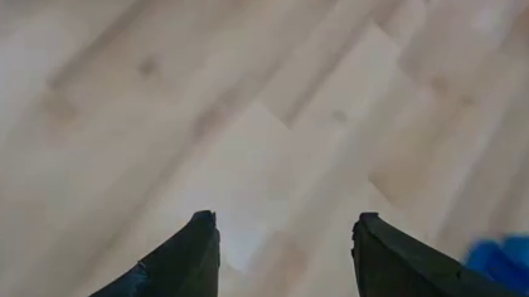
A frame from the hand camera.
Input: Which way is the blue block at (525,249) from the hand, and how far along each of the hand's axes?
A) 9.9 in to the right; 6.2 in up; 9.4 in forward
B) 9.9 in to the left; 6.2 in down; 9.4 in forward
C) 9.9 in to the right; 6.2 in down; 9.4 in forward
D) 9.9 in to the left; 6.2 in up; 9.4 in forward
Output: C)
